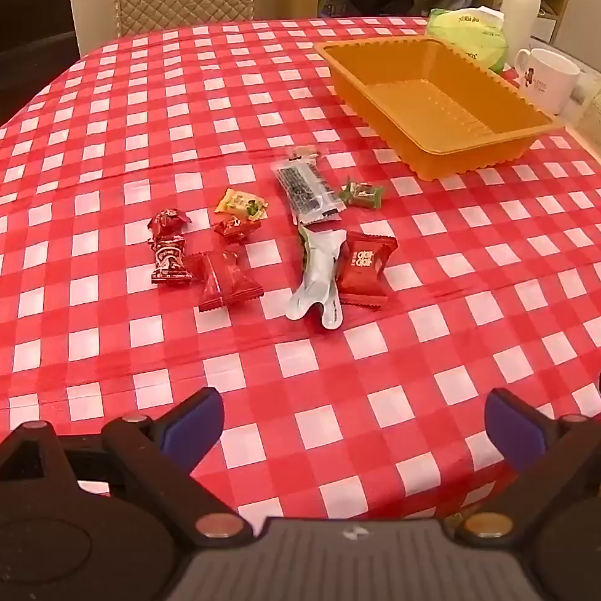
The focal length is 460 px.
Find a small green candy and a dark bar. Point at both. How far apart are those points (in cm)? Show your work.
Small green candy: at (361, 195), depth ≈ 44.9 cm
Dark bar: at (306, 189), depth ≈ 43.1 cm
Offset in the image plane ≈ 5.3 cm
Depth offset = 44.9 − 43.1 = 1.8 cm
Total distance = √(offset in the image plane² + depth offset²) = √(5.3² + 1.8²) = 5.6 cm
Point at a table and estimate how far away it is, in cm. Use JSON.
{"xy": [59, 152], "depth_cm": 46.6}
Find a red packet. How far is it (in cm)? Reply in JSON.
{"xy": [367, 266], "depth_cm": 37.4}
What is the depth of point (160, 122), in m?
0.516
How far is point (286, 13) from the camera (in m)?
1.339
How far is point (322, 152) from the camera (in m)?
0.494
